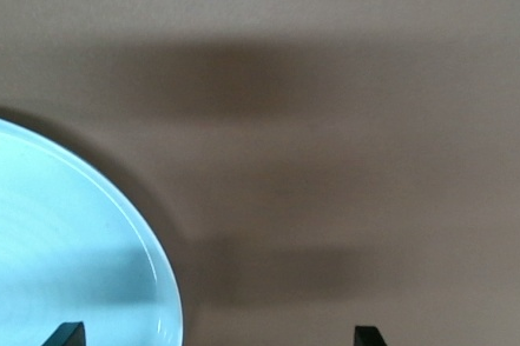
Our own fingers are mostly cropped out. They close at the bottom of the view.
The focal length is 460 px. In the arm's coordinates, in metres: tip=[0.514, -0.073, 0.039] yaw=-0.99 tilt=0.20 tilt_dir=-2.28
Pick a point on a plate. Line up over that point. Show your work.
Plate: pixel (6, 240)
Spot straight below the gripper: (223, 272)
Offset right in the image ≈ -0.092 m
Offset up in the image ≈ 0.020 m
Image right, in the arm's axes = (cos(yaw), sin(yaw)) = (cos(-0.99), sin(-0.99)) = (0.549, -0.836)
Image up, in the arm's axes = (-sin(yaw), cos(yaw)) = (0.836, 0.549)
Move = offset right × image right + offset up × image up = -0.092 × (0.549, -0.836) + 0.020 × (0.836, 0.549) = (-0.034, 0.088) m
Goal = tip + move = (0.514, -0.073) + (-0.034, 0.088) = (0.480, 0.015) m
Distance to move = √((-0.034)² + 0.088²) = 0.094 m
Lined up already (within 0.02 m)? 0.094 ≥ 0.02, so no
